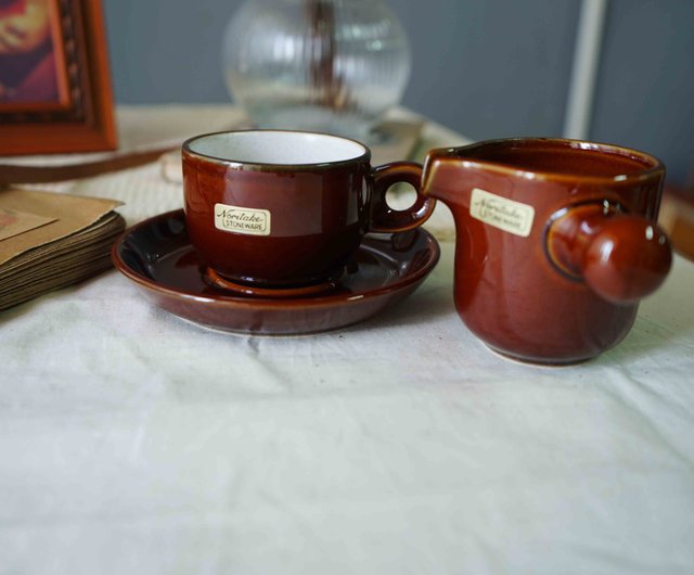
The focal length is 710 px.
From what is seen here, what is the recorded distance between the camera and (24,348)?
374 millimetres

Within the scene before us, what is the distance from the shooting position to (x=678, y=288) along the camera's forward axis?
488 millimetres

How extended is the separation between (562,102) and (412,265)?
4.19 ft

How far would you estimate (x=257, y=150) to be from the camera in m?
0.45

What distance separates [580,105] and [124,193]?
118cm

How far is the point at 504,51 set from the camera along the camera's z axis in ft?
4.93

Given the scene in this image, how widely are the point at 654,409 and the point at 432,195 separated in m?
0.15

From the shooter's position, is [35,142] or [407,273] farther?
[35,142]

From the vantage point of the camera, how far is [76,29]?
2.34 feet

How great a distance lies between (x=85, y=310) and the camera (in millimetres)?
422

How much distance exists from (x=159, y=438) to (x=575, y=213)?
201mm

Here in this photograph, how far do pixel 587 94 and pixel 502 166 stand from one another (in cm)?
133

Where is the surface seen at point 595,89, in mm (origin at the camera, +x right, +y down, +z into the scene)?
(542, -431, 1556)

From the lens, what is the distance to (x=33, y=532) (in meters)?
0.25

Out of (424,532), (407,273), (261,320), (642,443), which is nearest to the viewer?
(424,532)

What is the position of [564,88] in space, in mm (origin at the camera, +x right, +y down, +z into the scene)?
(476, -435, 1563)

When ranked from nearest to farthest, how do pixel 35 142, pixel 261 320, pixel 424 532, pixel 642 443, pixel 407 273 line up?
pixel 424 532, pixel 642 443, pixel 261 320, pixel 407 273, pixel 35 142

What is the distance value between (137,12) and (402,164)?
1106 millimetres

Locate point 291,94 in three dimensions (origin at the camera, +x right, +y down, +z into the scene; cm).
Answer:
(-6, -21, 76)

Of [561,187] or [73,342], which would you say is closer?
[561,187]

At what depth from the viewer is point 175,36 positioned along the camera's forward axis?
1376 mm

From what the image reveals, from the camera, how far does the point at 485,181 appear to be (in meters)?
0.34

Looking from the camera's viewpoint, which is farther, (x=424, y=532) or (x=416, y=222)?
(x=416, y=222)
